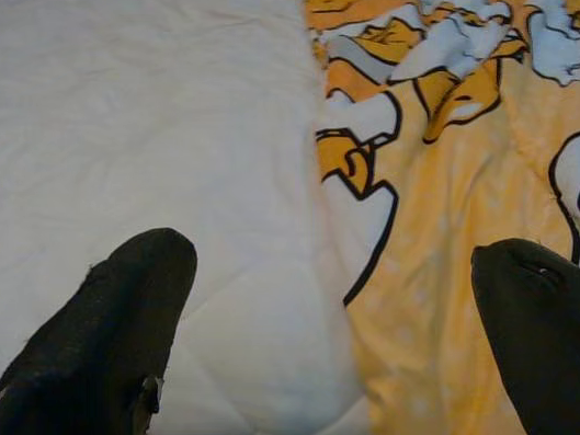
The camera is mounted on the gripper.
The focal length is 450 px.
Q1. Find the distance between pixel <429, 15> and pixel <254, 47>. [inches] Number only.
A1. 9.0

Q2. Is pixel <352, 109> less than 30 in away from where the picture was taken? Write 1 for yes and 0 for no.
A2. 1

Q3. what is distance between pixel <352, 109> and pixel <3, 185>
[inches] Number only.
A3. 13.5

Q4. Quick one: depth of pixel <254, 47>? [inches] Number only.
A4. 24.2

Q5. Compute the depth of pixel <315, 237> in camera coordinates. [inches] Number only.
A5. 13.4

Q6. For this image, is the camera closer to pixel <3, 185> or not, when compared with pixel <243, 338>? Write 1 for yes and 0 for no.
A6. 0

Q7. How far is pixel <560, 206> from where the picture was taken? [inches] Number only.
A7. 12.0

